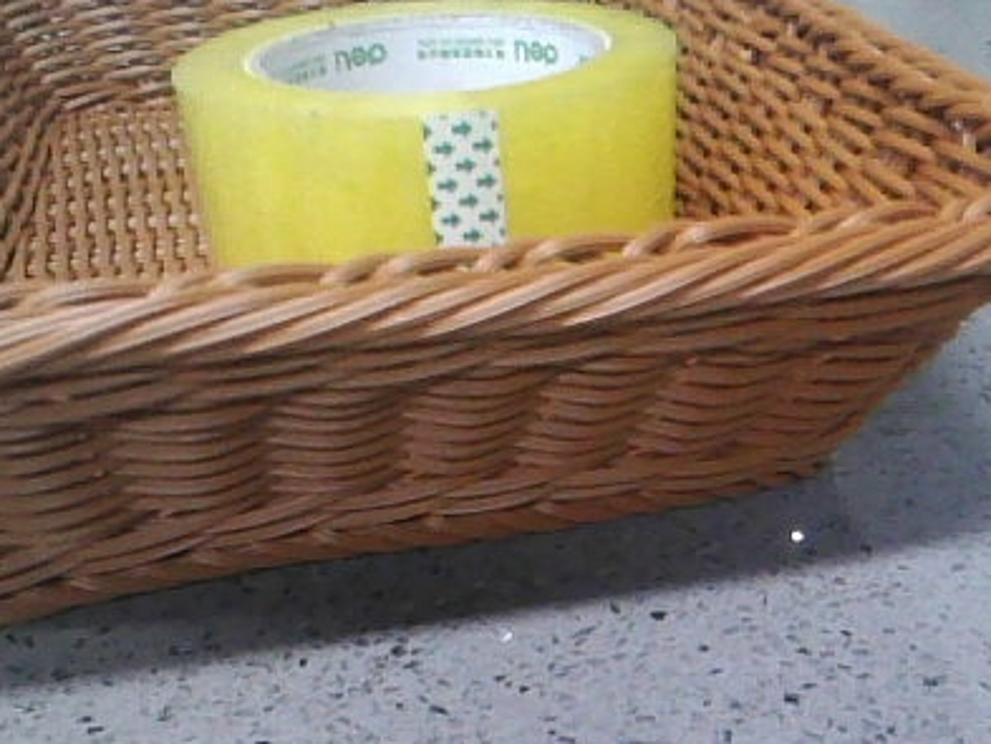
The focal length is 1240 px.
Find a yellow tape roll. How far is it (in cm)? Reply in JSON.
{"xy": [434, 122], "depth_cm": 24.0}
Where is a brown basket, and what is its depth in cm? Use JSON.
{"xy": [49, 417], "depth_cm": 16.9}
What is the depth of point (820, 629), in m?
0.215
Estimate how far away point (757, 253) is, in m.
0.180
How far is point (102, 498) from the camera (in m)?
0.193
